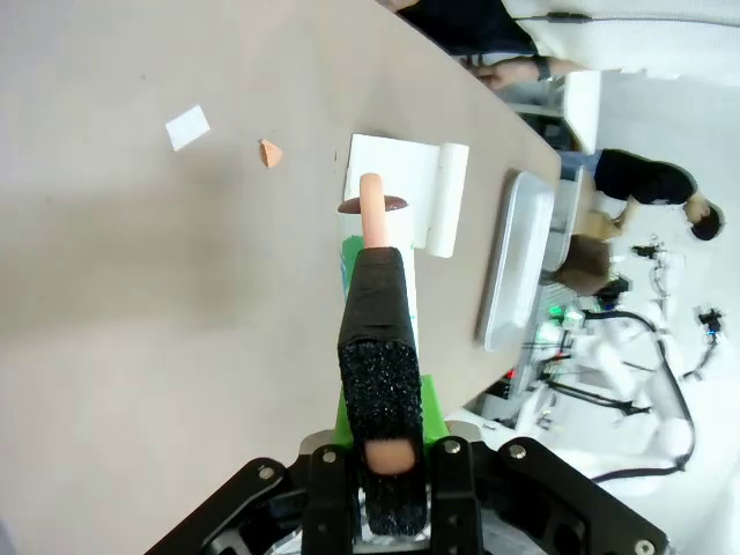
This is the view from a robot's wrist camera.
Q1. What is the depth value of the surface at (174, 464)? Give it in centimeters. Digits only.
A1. 30.5

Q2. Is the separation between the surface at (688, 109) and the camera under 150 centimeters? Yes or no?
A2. No

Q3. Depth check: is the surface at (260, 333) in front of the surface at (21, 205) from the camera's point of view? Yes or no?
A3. No

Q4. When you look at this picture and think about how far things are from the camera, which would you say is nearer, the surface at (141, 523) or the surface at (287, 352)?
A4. surface at (141, 523)

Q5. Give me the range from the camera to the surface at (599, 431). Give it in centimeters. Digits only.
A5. 303.8

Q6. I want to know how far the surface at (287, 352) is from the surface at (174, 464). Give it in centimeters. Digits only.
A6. 14.9

